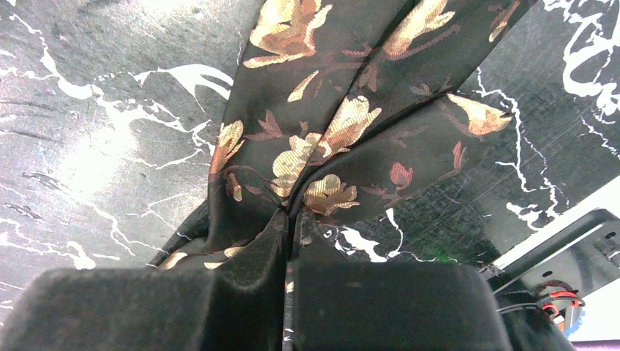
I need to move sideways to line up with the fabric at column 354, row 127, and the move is 0.026 m right.
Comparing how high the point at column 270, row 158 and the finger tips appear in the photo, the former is higher.
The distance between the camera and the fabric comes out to 0.128 m.
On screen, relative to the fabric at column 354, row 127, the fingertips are lower.
